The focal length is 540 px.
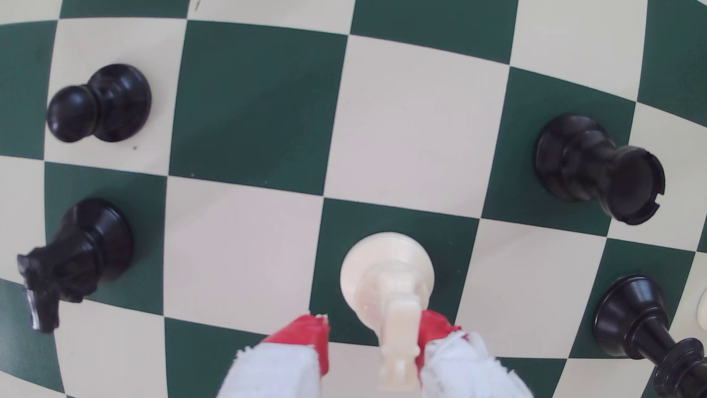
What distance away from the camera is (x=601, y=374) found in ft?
0.471

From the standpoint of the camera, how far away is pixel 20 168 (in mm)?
121

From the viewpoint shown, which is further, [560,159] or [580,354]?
[580,354]

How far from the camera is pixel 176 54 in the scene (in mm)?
117

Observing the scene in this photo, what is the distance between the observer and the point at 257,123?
0.400 ft

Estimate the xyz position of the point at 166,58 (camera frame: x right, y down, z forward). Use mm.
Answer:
(-44, -34, 117)

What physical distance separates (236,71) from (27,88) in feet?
0.202

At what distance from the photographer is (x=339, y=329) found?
0.444ft

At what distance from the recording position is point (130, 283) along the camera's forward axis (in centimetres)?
13.1

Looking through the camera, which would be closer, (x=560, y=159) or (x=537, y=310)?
(x=560, y=159)

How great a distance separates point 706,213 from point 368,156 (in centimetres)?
10.6

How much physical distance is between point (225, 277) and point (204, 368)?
2.9cm

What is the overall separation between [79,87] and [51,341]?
0.087m

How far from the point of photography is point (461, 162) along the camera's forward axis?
12.6 cm

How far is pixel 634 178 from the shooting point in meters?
0.095

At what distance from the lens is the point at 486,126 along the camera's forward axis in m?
0.124

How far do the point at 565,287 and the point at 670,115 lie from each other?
0.058m

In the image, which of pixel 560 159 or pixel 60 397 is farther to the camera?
pixel 60 397

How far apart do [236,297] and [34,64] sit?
0.280 feet

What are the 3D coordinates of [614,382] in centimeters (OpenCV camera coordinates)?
(8.4, 5.8, 14.5)

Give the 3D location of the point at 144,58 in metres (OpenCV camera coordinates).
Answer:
(-0.050, -0.034, 0.116)
